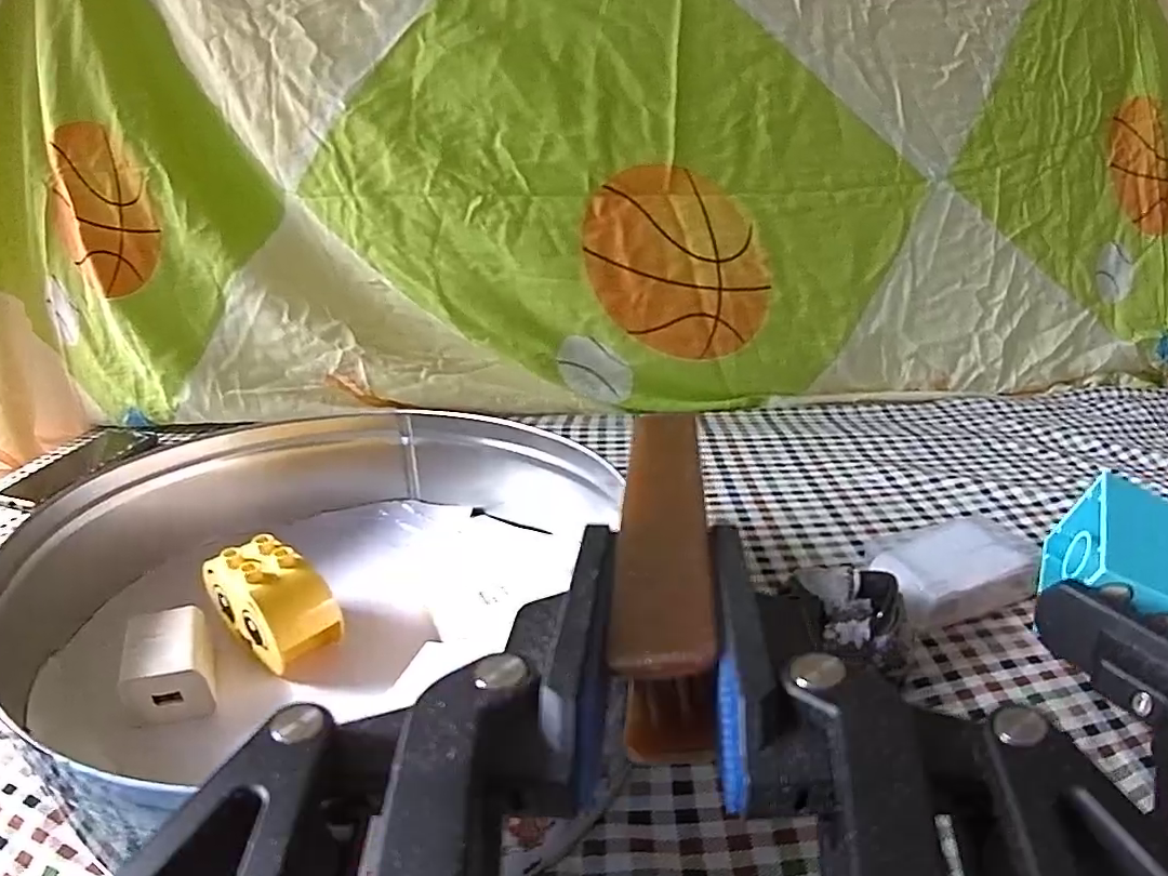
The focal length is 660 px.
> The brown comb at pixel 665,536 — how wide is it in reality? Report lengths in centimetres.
1.6 cm
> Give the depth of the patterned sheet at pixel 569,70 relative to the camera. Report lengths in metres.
0.466 m
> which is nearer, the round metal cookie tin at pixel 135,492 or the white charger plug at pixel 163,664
The white charger plug
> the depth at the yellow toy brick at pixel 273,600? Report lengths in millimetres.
199 mm
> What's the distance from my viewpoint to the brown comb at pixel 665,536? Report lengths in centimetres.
11.6 cm
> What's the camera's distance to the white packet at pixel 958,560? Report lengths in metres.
0.277 m
